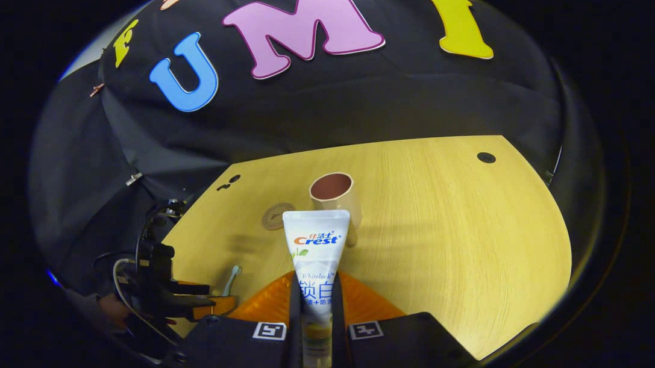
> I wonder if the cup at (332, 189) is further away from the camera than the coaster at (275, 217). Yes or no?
no
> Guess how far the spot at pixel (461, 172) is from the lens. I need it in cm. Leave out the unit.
35.9
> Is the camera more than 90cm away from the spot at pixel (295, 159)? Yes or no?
no
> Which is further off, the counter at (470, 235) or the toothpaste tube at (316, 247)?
counter
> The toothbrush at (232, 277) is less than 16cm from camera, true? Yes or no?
no
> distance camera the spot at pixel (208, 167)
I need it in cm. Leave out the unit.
81.2
